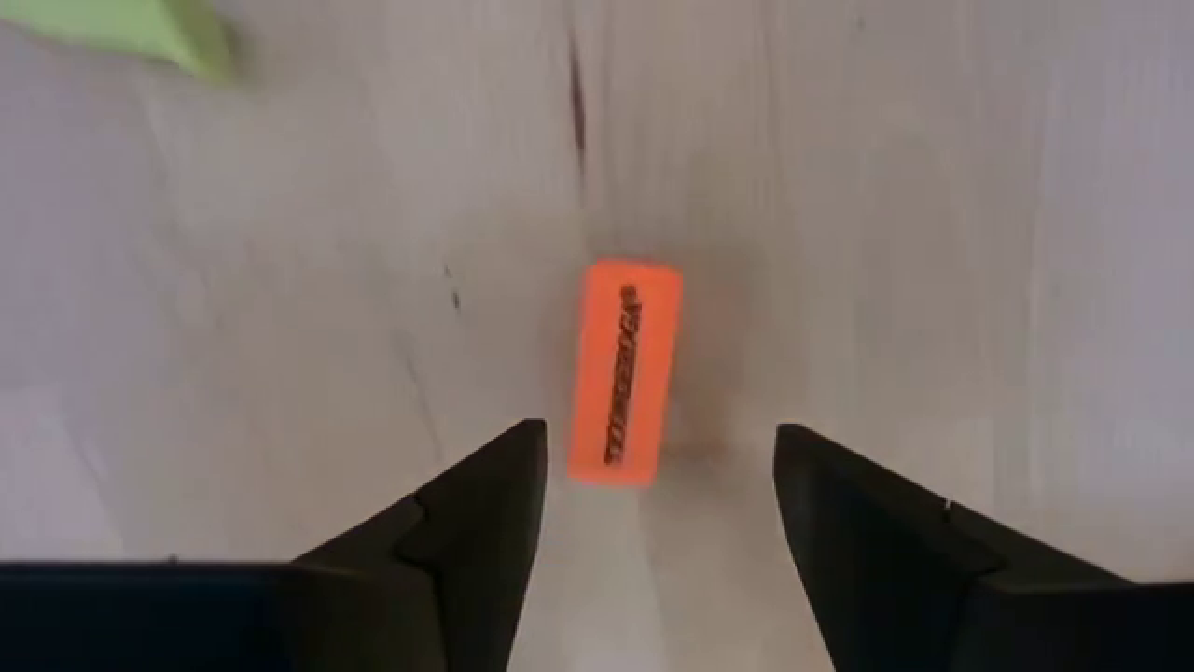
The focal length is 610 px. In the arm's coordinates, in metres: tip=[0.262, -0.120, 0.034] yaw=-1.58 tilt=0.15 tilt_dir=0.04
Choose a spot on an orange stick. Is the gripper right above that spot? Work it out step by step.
Orange stick: at (631, 290)
Where the gripper would land: (648, 399)
Gap right in the picture: about -0.004 m
Gap up in the picture: about 0.025 m
Picture right, in the arm's axes = (cos(yaw), sin(yaw)) = (cos(-1.58), sin(-1.58)) = (-0.009, -1.000)
Picture up, in the arm's axes = (-sin(yaw), cos(yaw)) = (1.000, -0.009)
Move = gap right * picture right + gap up * picture up = -0.004 * (-0.009, -1.000) + 0.025 * (1.000, -0.009) = (0.025, 0.004) m
Goal = tip + move = (0.262, -0.120) + (0.025, 0.004) = (0.287, -0.116) m
Distance to move = sqrt(0.025^2 + 0.004^2) = 0.025 m
Lined up (within 0.02 m)? 0.025 >= 0.02, so no
